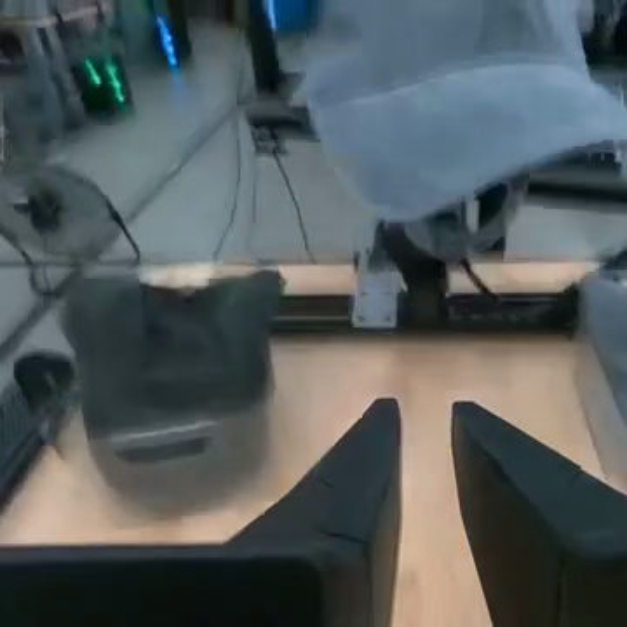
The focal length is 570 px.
Input: What's the sideways correction so the jaws line up with the held cap at pixel 467,87, in inches?
Output: Probably 1.8 inches to the right.
Input: Tell me how much farther the gripper must advance to line up with the held cap at pixel 467,87. (in inches)
Output: 9.9 inches along the approach axis.
